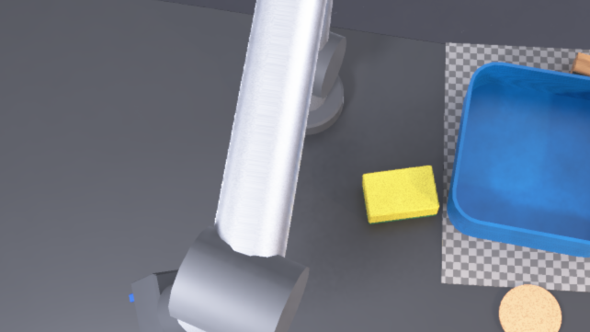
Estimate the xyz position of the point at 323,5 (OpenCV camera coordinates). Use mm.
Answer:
(31, -170, 884)

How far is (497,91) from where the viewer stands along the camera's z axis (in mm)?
1367

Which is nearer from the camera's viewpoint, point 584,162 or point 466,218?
point 466,218

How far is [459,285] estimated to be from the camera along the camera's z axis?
4.123ft

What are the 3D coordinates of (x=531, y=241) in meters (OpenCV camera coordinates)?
(0.359, 0.114, 1.240)

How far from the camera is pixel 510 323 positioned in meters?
1.226

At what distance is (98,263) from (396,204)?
47.3 cm

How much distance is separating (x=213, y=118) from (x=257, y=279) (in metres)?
0.650

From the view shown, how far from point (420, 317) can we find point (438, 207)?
17.1cm

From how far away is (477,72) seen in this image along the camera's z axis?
1.308 m

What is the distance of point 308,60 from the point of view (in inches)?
33.56

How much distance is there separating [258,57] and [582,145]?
699 millimetres

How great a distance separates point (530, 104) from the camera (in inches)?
53.36

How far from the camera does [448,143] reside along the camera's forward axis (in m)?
1.340

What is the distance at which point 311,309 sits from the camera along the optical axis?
1255mm

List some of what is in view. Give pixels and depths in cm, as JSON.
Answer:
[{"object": "coaster", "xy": [529, 314], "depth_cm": 122.9}, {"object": "sponge", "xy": [400, 194], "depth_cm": 127.2}, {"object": "block", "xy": [586, 65], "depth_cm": 134.1}, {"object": "bin", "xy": [542, 160], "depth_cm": 131.9}]
